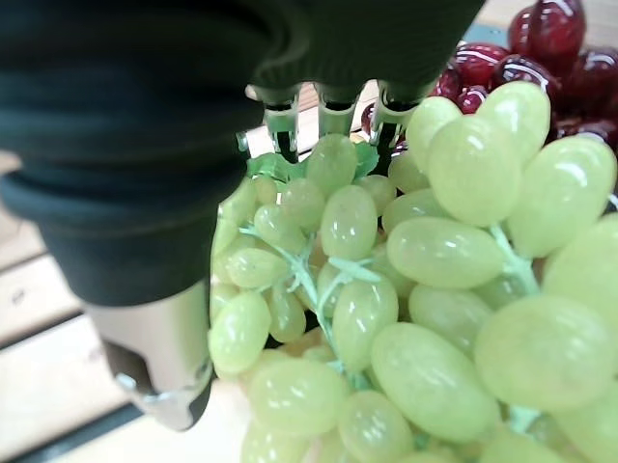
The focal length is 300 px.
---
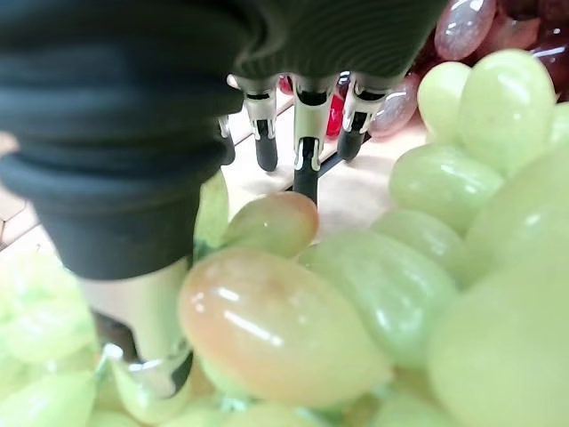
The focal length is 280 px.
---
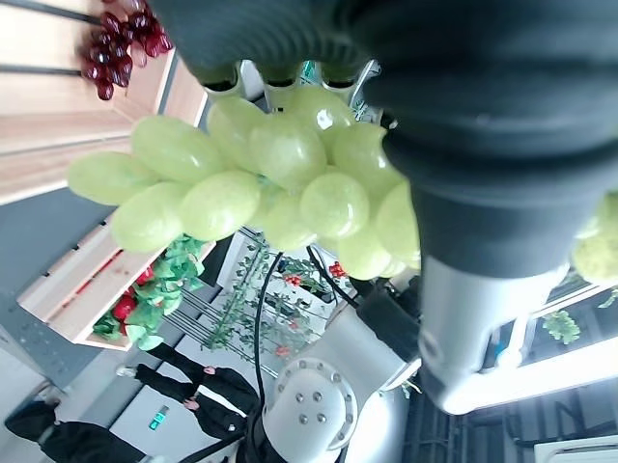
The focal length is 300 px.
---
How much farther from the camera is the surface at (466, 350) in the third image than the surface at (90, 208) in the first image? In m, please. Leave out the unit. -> 0.028
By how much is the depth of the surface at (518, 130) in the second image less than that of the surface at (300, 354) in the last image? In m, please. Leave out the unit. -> 0.148
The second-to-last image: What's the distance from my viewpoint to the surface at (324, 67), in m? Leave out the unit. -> 0.075
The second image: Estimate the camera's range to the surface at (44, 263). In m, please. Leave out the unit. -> 0.090
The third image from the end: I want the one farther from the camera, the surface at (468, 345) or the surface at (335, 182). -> surface at (335, 182)
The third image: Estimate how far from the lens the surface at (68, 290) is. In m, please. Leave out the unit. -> 0.512
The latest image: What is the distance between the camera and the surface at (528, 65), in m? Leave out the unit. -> 0.041
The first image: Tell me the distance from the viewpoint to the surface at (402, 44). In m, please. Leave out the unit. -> 0.062
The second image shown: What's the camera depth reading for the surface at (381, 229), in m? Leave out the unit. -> 0.077
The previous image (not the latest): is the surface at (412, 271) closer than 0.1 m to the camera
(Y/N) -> Y.
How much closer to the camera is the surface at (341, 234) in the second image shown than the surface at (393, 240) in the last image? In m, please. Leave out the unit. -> 0.022
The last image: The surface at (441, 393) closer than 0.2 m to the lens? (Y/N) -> Y.
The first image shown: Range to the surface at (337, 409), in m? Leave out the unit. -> 0.095
